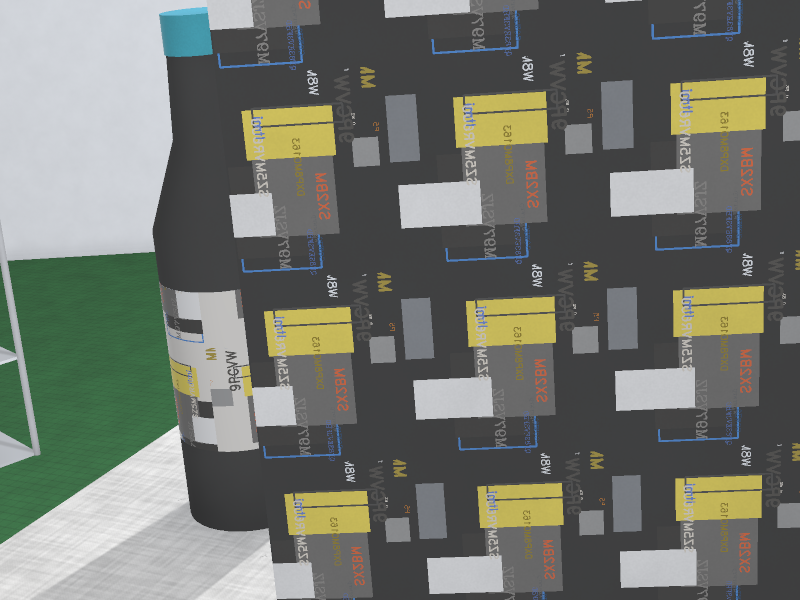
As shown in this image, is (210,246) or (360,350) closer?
(360,350)

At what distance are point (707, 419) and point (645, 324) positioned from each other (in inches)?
1.48

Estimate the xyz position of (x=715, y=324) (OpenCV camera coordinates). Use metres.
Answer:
(0.097, 0.008, 0.411)

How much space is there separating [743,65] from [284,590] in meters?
0.225

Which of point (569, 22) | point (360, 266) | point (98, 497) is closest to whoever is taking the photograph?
point (569, 22)

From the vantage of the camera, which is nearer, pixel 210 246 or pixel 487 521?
pixel 487 521

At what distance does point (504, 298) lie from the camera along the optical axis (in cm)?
41.3

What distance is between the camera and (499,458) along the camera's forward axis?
0.430 meters

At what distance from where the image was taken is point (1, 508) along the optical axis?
2.287 m

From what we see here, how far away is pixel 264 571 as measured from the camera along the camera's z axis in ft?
1.886

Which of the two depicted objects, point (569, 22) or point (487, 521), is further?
point (487, 521)

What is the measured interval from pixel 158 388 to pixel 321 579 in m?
2.375

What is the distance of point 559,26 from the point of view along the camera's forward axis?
1.267ft

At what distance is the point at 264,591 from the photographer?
0.559 meters

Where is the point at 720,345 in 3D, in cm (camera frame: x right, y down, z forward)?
(9.9, 1.4, 41.3)

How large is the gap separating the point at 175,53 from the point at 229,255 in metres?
0.088

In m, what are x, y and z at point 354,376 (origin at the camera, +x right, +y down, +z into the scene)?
(-0.014, 0.024, 0.424)

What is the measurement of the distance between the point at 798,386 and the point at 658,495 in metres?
0.056

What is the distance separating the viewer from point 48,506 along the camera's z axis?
7.483 feet

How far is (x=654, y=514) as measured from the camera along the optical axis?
0.433 m

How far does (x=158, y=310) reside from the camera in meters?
3.279

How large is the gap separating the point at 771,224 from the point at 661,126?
0.045 m

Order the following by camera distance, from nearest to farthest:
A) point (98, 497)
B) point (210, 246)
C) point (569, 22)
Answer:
point (569, 22) → point (210, 246) → point (98, 497)
